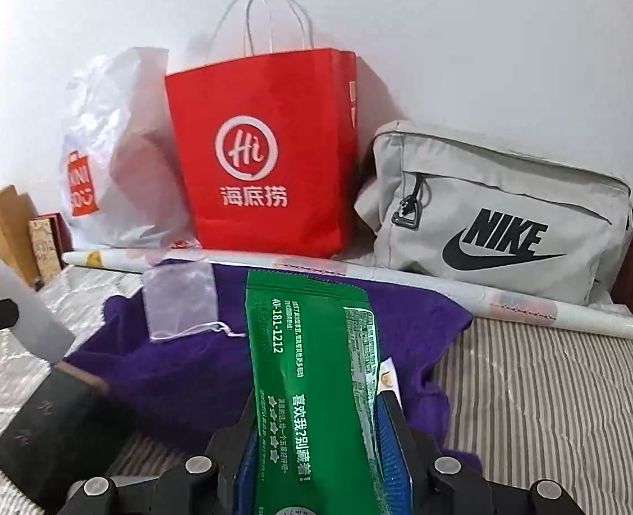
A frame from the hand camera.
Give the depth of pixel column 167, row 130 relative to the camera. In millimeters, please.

around 469 millimeters

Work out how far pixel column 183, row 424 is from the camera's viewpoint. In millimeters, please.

around 222 millimeters

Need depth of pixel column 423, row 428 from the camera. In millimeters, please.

around 209 millimeters

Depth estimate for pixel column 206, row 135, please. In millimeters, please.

around 418 millimeters

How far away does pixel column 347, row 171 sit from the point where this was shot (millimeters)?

around 430 millimeters

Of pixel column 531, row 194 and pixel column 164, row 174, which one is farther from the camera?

pixel column 164, row 174

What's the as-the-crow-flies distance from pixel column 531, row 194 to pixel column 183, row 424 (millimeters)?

around 399 millimeters

